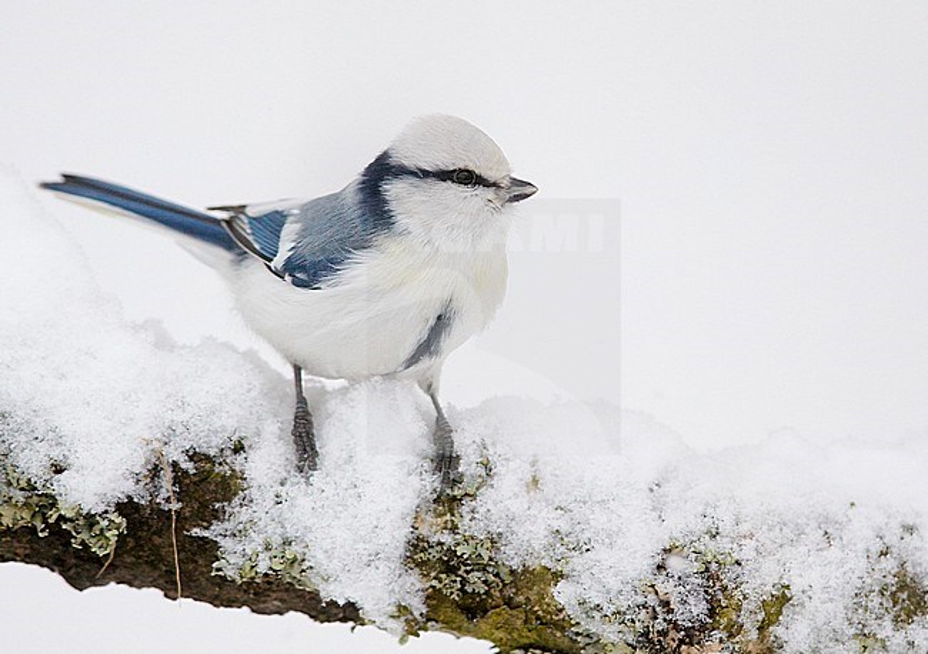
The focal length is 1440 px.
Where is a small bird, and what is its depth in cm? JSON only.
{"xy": [361, 262], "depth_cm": 32.6}
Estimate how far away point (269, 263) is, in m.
0.343
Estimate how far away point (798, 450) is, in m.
0.308
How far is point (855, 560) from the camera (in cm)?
29.2
